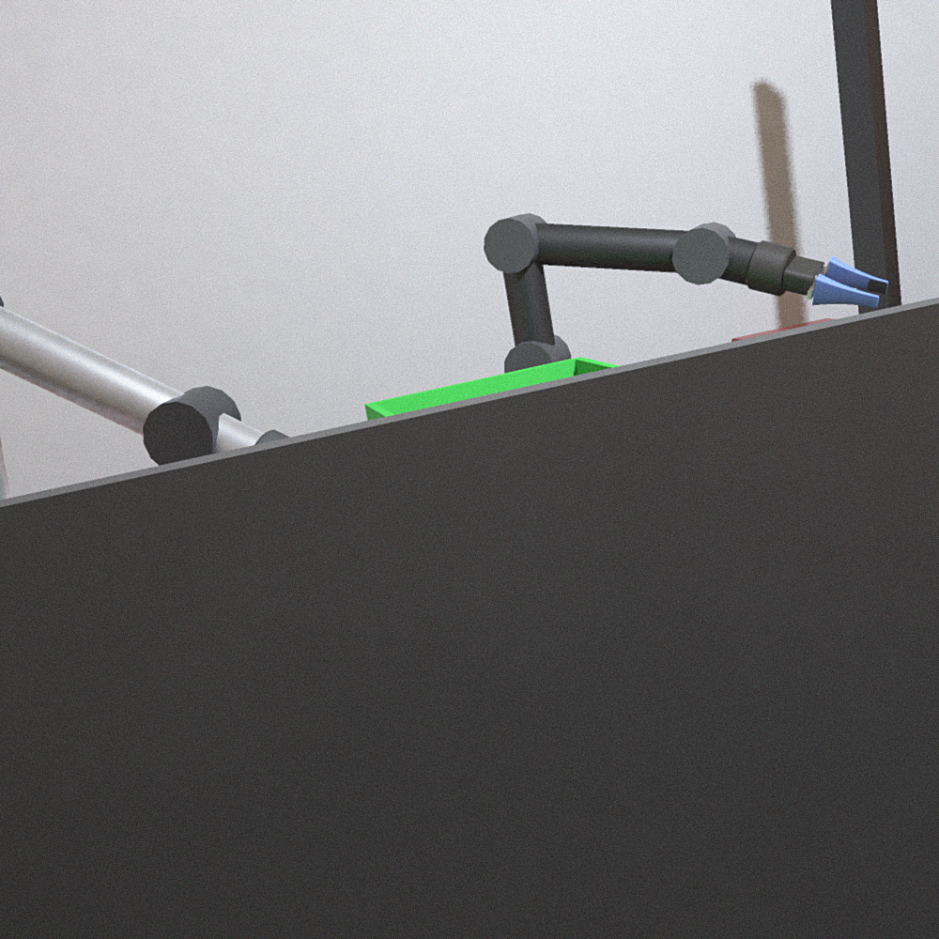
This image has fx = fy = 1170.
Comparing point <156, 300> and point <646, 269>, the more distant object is point <156, 300>.
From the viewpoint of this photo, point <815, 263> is 1.55 m away.
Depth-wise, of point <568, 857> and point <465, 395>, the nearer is point <568, 857>.
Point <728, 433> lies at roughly 0.70 m from the camera.
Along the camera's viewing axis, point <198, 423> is 1.08 m out.
